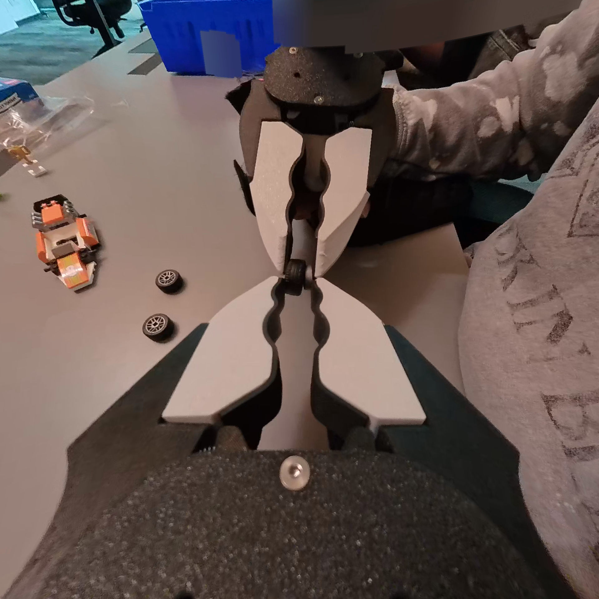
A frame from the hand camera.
Out of point (392, 329) and point (424, 126), the one further from the camera is point (424, 126).
The actual distance between point (31, 46) and point (424, 126) is close to five thousand three hundred ninety-eight millimetres.
Looking at point (31, 46) and point (570, 359), what sits nearer the lens is point (570, 359).
From the viewpoint of this photo, point (588, 391) is one hundred seventeen millimetres away.
From the viewpoint of this photo, point (513, 319) is one hundred fifty-nine millimetres away.
Point (102, 42) sits three thousand one hundred seventy-nine millimetres from the camera.
